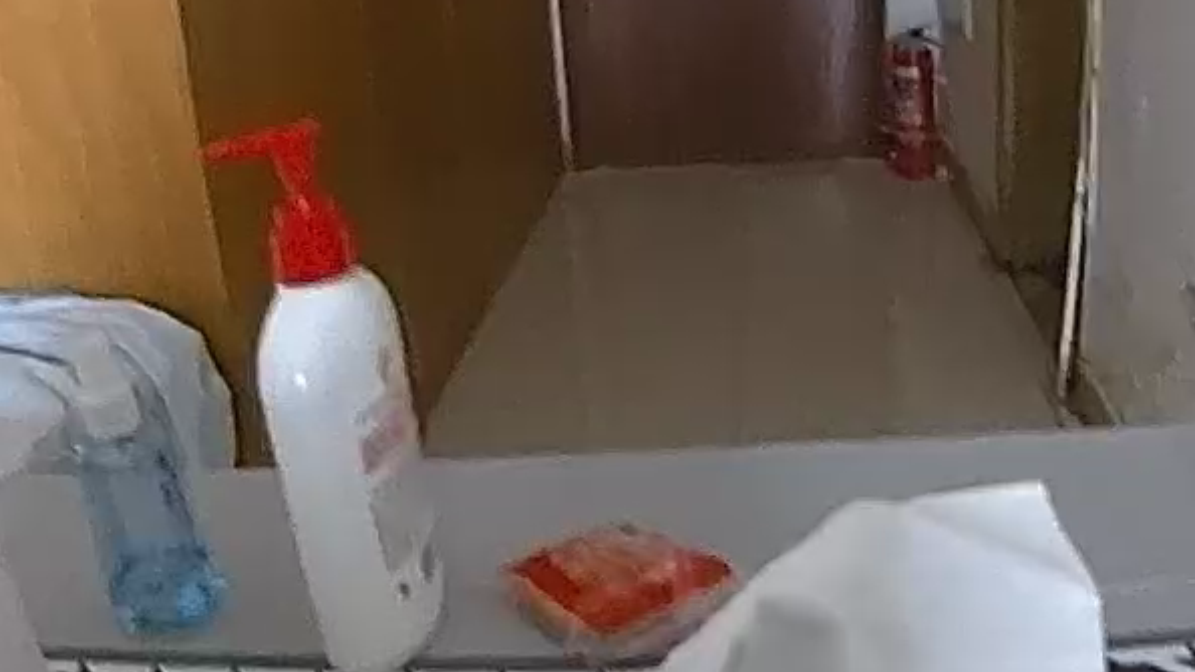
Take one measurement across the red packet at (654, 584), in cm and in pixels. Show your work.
Real size ≈ 7.5 cm
Edge pixels: (533, 619), (728, 563)
Size in the image = √((728 − 533)² + (619 − 563)²) = 203 px
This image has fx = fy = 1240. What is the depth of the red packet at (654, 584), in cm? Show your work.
Distance = focal length × real size / size in the image = 1240 × 7.5 / 203 = 45.8 cm
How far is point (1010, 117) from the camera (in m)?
2.720
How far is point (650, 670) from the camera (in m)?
0.437
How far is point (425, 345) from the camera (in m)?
2.351
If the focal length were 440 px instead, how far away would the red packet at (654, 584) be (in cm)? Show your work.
Distance = focal length × real size / size in the image = 440 × 7.5 / 203 = 16.3 cm
